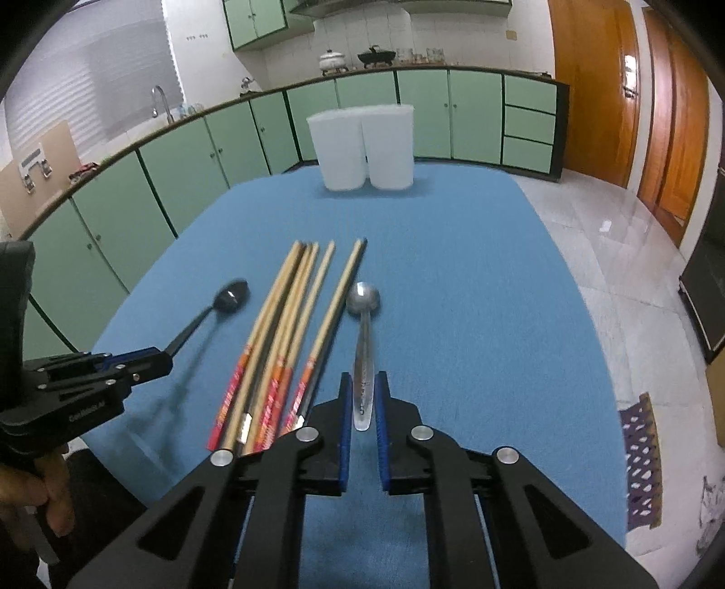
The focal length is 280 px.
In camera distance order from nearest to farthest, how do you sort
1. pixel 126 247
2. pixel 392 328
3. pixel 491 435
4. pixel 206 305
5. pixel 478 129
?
1. pixel 491 435
2. pixel 392 328
3. pixel 206 305
4. pixel 126 247
5. pixel 478 129

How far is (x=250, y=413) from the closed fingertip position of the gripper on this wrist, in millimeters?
102

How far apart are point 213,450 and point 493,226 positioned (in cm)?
35.9

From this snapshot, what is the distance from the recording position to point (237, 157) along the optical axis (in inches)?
61.48

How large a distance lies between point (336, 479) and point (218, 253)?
0.36m

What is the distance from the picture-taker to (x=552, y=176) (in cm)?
151.4

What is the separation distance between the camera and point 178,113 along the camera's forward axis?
4.530 ft

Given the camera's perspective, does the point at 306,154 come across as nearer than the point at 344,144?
No

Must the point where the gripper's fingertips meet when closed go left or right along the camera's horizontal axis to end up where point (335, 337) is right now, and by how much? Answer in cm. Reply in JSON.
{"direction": "left", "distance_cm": 2.3}

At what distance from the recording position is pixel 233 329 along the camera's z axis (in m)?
0.24

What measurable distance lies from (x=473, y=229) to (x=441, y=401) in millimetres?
215

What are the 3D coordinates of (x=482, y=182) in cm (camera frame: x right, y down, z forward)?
(19.6, -20.8, 39.4)

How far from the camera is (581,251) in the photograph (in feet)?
3.30

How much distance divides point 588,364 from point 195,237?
1.799 ft

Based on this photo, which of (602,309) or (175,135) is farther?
(175,135)

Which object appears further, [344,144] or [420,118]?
[420,118]

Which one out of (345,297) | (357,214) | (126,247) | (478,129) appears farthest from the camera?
(478,129)

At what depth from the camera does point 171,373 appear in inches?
8.42

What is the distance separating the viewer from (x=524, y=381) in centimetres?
16.9

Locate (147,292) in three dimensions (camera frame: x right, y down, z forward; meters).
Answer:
(-0.316, -0.025, 0.318)

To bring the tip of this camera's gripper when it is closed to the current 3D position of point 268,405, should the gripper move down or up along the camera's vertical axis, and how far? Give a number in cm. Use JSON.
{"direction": "down", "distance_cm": 3.0}

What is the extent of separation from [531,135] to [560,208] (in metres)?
0.59

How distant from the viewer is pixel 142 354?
15.6 centimetres

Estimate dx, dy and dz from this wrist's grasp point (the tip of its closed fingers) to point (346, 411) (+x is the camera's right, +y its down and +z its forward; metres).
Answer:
(-0.007, -0.001, -0.037)

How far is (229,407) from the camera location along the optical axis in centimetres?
17.9

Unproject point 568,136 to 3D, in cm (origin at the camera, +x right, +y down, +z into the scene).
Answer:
(178.6, -149.8, 155.7)

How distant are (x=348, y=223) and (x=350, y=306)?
15.2cm
